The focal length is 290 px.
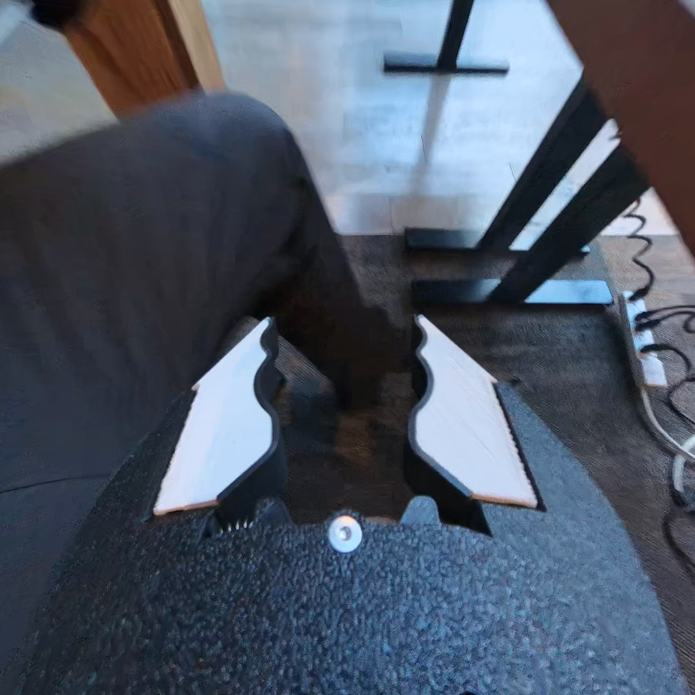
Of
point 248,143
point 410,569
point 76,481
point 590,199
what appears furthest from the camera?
point 590,199

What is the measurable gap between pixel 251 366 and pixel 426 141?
133.0cm

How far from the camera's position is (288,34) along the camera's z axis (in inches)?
56.31

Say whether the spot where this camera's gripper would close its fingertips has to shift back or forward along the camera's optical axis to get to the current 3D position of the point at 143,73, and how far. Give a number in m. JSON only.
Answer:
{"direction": "forward", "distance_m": 0.336}

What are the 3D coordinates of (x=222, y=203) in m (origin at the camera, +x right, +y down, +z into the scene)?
(-0.110, -0.126, 0.256)

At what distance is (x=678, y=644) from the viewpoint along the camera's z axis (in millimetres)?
553

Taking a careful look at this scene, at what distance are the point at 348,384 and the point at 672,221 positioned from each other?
518mm

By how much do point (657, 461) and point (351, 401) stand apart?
728mm

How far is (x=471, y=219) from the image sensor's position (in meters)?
0.954

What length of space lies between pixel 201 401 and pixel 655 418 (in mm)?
1002

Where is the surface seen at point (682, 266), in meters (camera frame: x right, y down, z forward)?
(1.033, -0.248, 0.898)

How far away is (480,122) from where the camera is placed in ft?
3.802

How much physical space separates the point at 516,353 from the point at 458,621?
85.3cm

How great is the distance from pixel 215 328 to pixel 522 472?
0.252 m

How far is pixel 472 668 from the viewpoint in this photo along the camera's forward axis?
3.8 cm

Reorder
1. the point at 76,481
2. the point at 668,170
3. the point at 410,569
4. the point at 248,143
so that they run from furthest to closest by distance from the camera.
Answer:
the point at 248,143 > the point at 76,481 > the point at 668,170 > the point at 410,569

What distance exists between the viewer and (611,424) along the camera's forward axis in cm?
71.0

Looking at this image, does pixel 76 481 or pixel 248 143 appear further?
pixel 248 143

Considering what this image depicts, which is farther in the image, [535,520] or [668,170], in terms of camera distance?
[668,170]

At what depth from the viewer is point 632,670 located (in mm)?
41

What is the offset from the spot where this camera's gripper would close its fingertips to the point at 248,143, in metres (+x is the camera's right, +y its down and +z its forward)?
(-0.090, -0.173, 0.114)

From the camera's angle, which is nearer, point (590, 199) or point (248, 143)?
point (248, 143)

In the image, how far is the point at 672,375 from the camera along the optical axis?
764 millimetres

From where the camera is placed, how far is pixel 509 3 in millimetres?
1585

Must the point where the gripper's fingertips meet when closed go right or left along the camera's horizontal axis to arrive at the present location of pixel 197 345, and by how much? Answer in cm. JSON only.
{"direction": "left", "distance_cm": 12.4}

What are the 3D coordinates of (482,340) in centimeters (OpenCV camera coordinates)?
(36.5, -1.8, 78.8)

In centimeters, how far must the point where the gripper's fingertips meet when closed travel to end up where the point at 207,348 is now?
15.3
